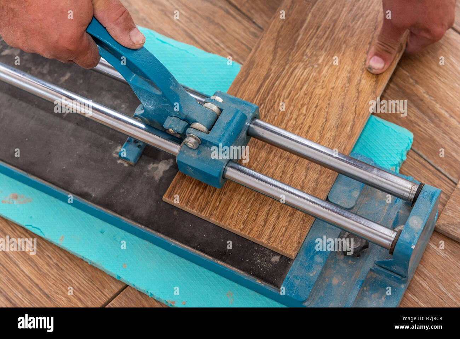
Q: Would the blue handle @ (150, 82) go between two walls 50 millimeters apart? (yes/no)
A: Yes
Q: Given the blue handle @ (150, 82) and the turquoise foam board @ (192, 64), return the one farther from the camera. Tell me briefly.
A: The turquoise foam board is deeper.
